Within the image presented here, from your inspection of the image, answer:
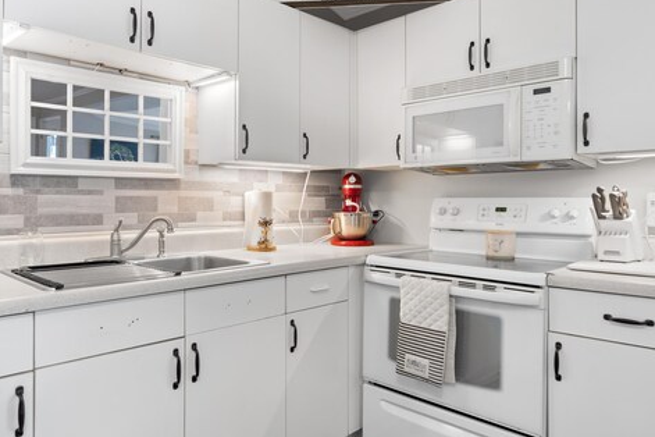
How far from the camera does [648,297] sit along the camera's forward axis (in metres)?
1.69

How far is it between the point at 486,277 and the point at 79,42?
1783 millimetres

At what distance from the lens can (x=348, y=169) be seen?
3015mm

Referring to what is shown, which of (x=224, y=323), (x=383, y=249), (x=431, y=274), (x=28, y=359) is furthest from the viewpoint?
(x=383, y=249)

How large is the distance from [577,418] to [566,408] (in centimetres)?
4

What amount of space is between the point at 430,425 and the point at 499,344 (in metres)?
0.48

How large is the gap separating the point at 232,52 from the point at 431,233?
4.72 ft

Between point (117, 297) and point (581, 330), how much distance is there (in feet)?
5.13

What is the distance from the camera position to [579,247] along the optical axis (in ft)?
7.64

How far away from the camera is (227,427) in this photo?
1846 millimetres

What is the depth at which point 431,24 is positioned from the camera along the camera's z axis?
2.55m

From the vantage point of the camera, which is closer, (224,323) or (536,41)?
(224,323)

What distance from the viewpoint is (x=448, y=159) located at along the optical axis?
2453 mm

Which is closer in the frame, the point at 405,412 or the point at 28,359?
the point at 28,359

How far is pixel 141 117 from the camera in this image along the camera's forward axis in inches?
87.4

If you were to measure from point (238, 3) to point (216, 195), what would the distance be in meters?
0.96

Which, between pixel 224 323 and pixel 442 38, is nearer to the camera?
pixel 224 323

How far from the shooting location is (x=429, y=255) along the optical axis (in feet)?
8.22

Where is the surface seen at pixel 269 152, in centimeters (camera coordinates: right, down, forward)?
(-29, -33, 243)

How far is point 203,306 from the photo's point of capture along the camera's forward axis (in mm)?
1734

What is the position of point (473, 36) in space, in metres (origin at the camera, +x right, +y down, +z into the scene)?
(0.70, -0.88, 2.40)

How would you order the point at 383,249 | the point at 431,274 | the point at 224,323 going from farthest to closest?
the point at 383,249
the point at 431,274
the point at 224,323

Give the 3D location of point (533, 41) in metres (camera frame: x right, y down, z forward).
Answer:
(0.91, -0.79, 2.22)
